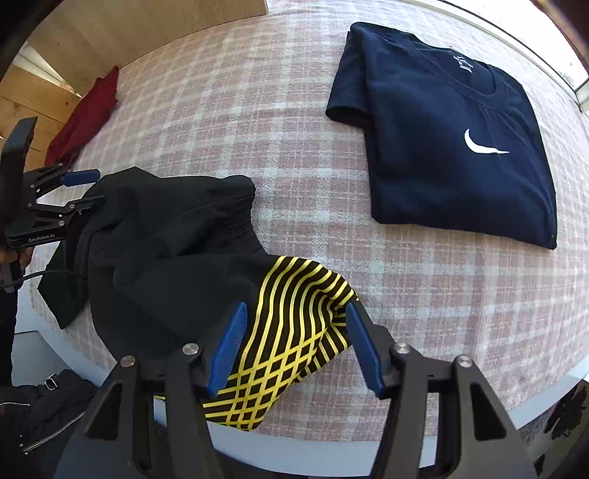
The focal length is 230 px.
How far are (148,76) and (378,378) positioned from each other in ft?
1.48

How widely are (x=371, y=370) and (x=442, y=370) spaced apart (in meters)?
0.03

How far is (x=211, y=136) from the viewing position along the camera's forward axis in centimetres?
20.3

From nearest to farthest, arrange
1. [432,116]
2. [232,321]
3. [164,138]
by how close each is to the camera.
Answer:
[232,321] → [432,116] → [164,138]

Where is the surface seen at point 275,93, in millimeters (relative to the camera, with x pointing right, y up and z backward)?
(-20, 158, -196)

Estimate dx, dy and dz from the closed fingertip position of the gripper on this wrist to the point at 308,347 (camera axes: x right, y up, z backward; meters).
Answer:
(0.008, -0.025, -0.001)

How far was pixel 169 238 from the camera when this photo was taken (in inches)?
6.01

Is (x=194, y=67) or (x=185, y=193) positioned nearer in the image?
(x=185, y=193)

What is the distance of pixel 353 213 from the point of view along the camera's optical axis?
178 mm

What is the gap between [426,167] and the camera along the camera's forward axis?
0.497 ft

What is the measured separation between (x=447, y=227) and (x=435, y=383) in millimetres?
143

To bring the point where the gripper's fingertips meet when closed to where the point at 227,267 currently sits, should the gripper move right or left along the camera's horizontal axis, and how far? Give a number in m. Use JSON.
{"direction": "left", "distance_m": 0.043}

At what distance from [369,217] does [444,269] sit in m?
0.08

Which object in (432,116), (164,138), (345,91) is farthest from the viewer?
(164,138)

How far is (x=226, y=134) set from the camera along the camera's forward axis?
0.20m

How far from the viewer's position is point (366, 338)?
0.274 ft

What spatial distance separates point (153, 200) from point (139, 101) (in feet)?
0.76

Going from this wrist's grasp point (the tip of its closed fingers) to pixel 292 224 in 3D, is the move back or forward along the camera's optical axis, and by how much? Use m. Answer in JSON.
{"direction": "forward", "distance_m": 0.056}

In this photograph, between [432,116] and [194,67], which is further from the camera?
[194,67]

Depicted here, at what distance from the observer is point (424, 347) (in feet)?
0.53

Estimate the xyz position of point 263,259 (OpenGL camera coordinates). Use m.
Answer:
(-0.019, -0.008, -0.138)

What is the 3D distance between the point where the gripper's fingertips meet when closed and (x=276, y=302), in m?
0.01

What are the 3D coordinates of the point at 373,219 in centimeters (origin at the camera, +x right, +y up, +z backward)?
(6.4, 2.3, -17.5)

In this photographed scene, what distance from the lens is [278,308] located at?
135 mm

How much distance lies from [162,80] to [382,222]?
0.35 meters

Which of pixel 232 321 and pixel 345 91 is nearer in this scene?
pixel 232 321

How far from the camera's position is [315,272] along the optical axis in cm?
13.5
